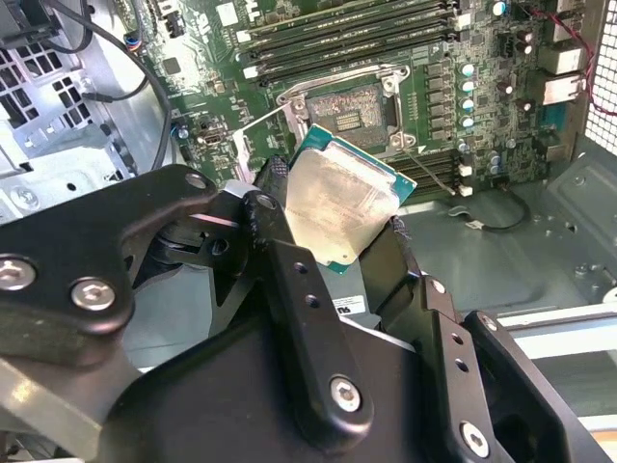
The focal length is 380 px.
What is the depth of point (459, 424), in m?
0.068
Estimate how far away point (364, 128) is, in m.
0.307
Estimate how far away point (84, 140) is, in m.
0.246
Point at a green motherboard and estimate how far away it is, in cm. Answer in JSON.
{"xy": [457, 87], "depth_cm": 28.9}
